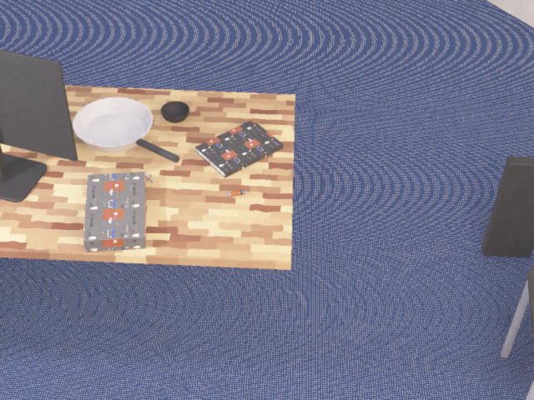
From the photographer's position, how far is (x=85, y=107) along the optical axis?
2.608 metres

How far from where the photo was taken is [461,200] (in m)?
3.671

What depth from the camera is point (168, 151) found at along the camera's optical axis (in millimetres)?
2431

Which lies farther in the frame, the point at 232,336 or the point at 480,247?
the point at 480,247

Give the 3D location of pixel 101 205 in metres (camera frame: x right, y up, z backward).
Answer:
(-0.449, -0.015, -2.295)

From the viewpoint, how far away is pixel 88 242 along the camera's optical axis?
220.6 cm

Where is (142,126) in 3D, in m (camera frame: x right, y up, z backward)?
(-0.385, 0.228, -2.609)

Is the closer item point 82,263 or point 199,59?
point 82,263

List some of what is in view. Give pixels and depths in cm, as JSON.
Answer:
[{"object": "pan", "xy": [117, 126], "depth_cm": 260.6}, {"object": "book", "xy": [239, 148], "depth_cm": 252.2}]

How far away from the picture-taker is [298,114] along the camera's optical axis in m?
4.080

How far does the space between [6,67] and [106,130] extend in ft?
1.654

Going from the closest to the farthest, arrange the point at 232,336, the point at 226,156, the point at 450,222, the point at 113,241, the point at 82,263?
1. the point at 113,241
2. the point at 226,156
3. the point at 232,336
4. the point at 82,263
5. the point at 450,222

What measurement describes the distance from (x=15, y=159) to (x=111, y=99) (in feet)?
1.177

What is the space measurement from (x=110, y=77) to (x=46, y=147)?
2041mm

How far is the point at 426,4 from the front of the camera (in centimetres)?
484.0

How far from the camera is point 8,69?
2.133 m

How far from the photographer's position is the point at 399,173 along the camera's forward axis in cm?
378.7

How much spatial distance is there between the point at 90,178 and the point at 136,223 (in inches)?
8.98
